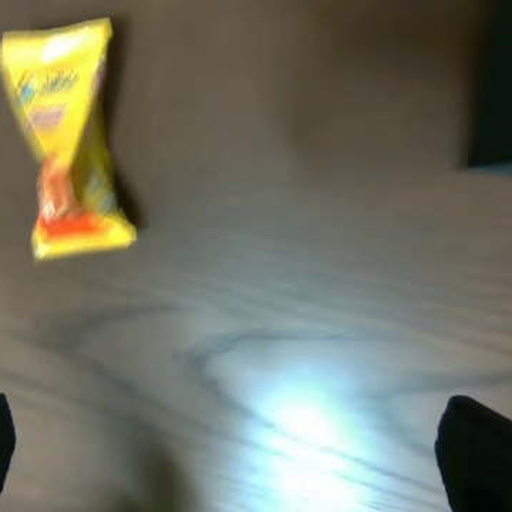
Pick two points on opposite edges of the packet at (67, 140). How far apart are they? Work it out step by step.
Real span: about 12.3 cm
Opposite edges: (52, 30), (84, 251)
Apparent span = sqrt((84 - 52)^2 + (251 - 30)^2) = 223 px
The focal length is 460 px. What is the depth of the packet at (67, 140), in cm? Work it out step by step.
Depth = focal length * real span / apparent span = 460 * 12.3 / 223 = 25.4 cm
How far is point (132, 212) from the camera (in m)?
0.280
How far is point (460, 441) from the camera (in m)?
0.087
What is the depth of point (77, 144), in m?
0.247
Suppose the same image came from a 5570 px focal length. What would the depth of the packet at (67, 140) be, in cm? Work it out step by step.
Depth = focal length * real span / apparent span = 5570 * 12.3 / 223 = 307.2 cm
